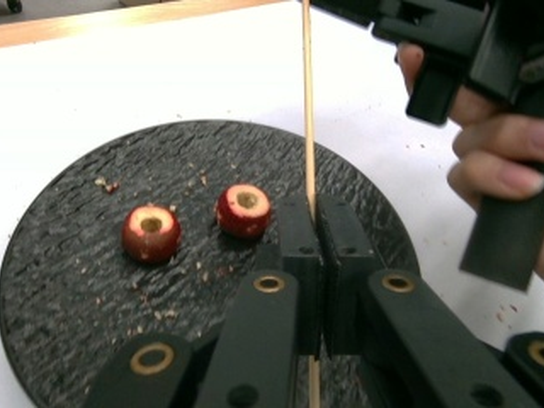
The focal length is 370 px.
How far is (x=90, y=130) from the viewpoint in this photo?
0.272 meters

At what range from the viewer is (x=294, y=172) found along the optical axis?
252mm

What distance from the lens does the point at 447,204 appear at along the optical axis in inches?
10.80

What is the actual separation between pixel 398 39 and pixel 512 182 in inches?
2.93

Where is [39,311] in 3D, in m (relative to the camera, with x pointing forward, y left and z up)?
(0.159, 0.100, -0.047)

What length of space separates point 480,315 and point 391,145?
6.13 inches

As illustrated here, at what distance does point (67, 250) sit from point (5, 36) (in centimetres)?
30.7

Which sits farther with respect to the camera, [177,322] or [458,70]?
[177,322]

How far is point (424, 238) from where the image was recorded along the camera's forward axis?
0.248 meters

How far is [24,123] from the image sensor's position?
26.7cm

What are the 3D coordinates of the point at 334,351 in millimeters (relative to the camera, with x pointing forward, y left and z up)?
(80, -13, -32)

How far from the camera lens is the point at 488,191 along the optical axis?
0.132 metres

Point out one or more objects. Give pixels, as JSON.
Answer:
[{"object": "thin wooden skewer", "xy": [306, 102]}]

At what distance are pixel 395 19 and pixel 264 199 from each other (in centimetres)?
11.1

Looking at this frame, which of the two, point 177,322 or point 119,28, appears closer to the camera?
point 177,322

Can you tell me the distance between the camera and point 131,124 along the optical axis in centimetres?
28.3

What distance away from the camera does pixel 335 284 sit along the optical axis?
7.7 cm

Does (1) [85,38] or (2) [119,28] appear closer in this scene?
(1) [85,38]
